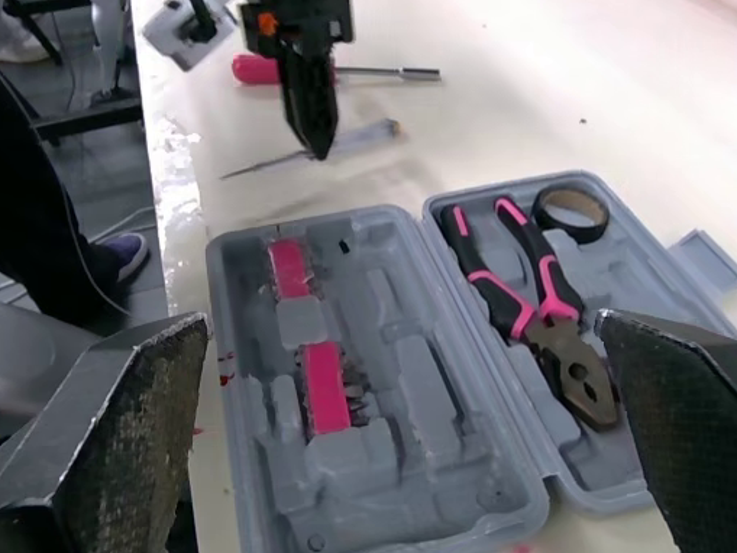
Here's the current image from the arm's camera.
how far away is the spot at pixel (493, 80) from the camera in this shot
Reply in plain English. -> 47.7 centimetres.
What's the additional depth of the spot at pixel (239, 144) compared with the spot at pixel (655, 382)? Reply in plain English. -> My estimate is 34.4 centimetres.
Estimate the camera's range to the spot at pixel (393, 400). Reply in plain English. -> The depth is 26.0 centimetres.
